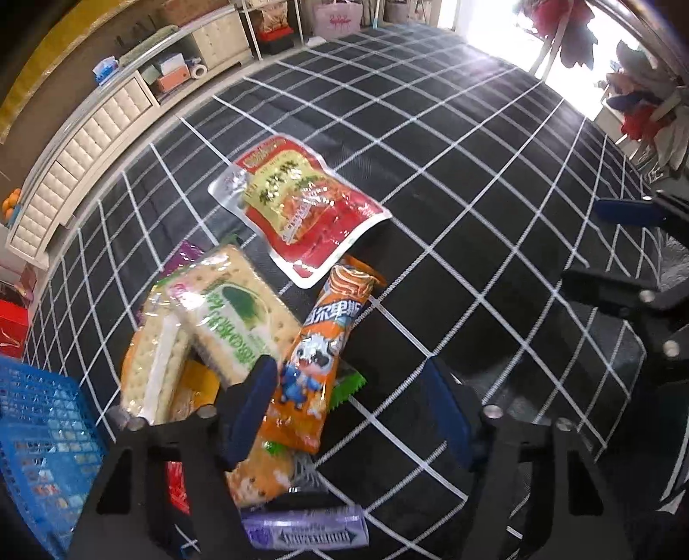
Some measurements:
Q: Which object has the greater depth, the point at (x=146, y=346) or the point at (x=327, y=154)?
A: the point at (x=327, y=154)
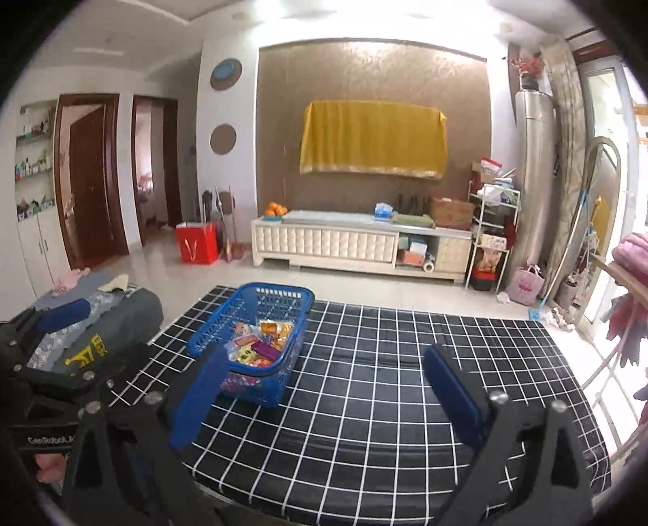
Q: Which object has the greater depth, the point at (x=243, y=250) or the point at (x=454, y=259)?
A: the point at (x=243, y=250)
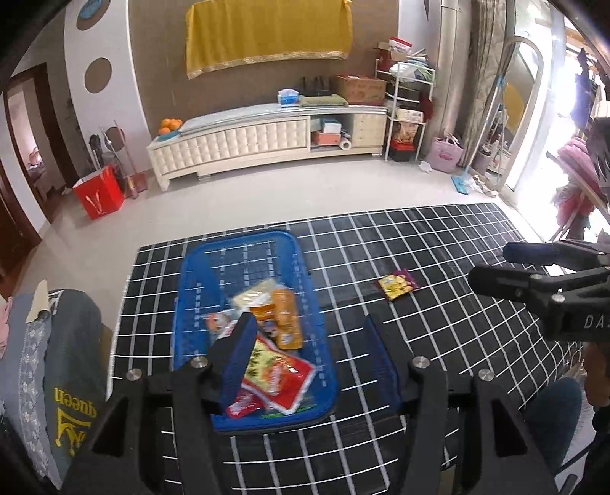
Q: Which object has the greater depth, the point at (x=139, y=321) or the point at (x=318, y=332)?
A: the point at (x=139, y=321)
